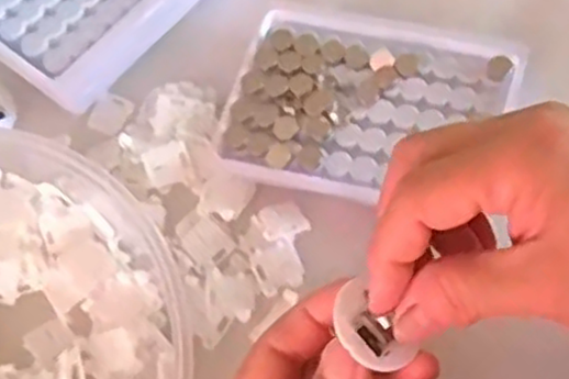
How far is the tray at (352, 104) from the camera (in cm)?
36.5
